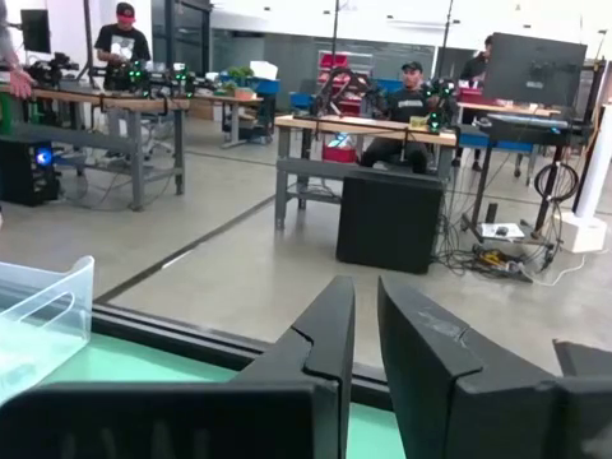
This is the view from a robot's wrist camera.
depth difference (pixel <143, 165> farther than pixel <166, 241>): 51 cm
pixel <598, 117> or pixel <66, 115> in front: pixel <598, 117>
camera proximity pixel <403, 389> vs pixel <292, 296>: pixel <403, 389>
